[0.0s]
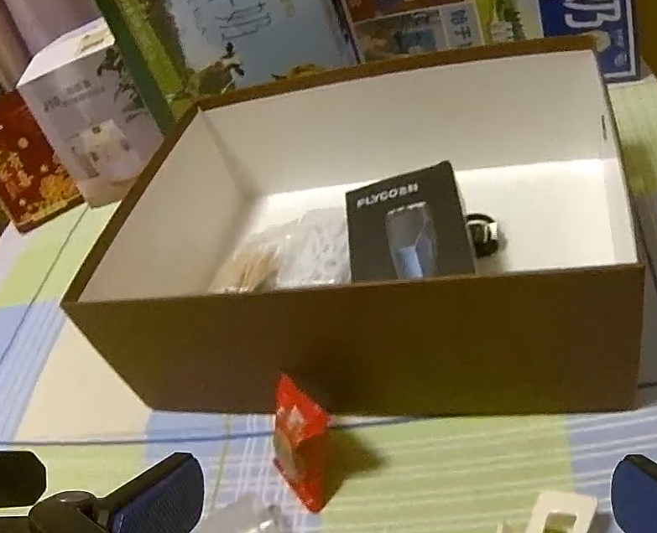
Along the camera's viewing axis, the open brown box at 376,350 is 332 millimetres out.
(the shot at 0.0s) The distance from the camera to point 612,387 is 313 millimetres.
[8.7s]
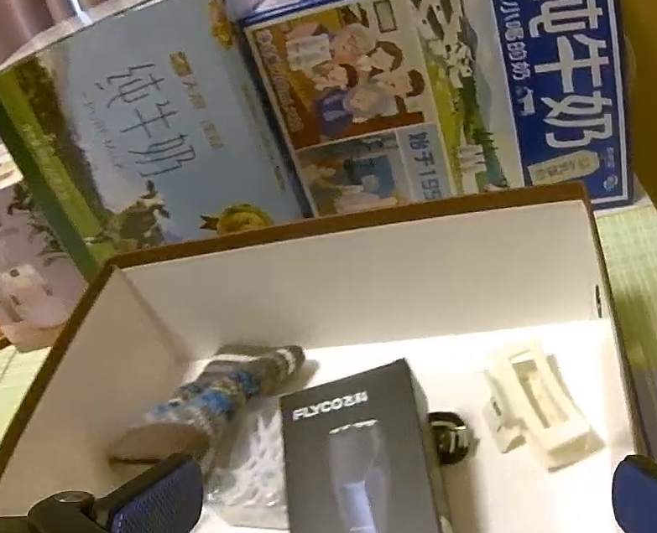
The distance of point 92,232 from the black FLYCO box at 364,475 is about 336 millimetres.
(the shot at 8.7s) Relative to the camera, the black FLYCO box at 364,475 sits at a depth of 307 millimetres.
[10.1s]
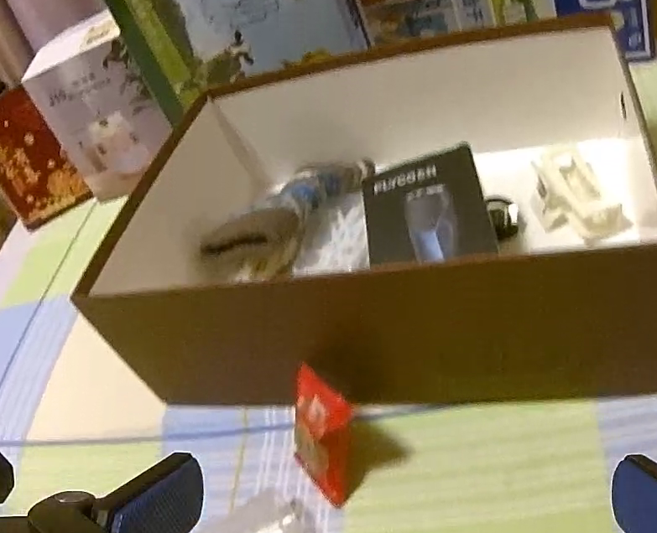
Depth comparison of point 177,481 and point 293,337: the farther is point 293,337.
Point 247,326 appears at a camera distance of 344 millimetres.
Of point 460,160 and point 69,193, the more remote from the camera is point 69,193.
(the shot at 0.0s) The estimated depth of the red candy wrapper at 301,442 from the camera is 336 millimetres.
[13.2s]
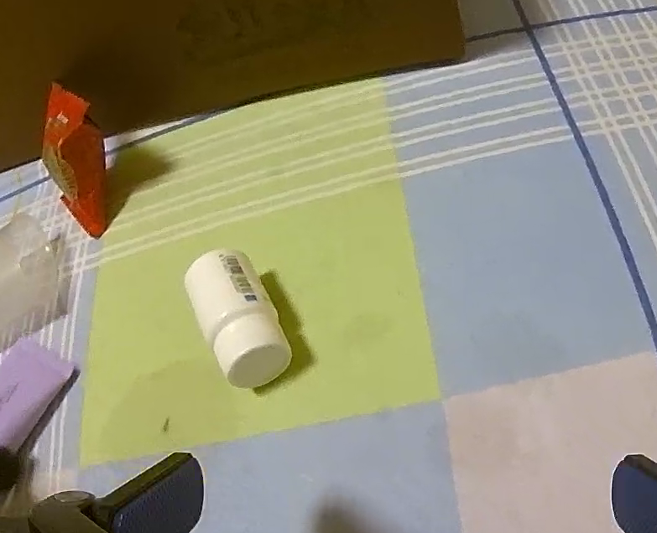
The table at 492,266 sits 221 millimetres from the camera.
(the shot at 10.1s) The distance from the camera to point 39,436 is 474 millimetres.
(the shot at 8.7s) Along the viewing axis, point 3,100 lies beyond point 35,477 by 92 millimetres.
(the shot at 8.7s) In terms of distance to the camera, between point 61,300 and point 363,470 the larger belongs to point 61,300.
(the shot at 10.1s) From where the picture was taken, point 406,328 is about 314 millimetres away.
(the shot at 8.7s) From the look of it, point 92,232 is 518 millimetres from the camera.
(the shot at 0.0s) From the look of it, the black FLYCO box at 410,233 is 403 millimetres from the camera.
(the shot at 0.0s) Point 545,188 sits 483 millimetres from the camera.
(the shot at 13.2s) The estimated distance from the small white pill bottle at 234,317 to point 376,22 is 145 millimetres.
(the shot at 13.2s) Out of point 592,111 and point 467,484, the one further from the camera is point 592,111.
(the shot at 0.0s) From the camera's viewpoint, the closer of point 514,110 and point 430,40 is point 514,110.
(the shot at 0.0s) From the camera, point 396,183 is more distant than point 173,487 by 315 millimetres.
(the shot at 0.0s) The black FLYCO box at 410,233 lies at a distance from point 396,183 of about 46 millimetres.
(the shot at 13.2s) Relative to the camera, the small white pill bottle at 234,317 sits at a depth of 214 millimetres.
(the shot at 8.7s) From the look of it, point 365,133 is 495 millimetres from the camera.
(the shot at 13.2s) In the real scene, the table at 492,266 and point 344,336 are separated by 59 millimetres, point to point.
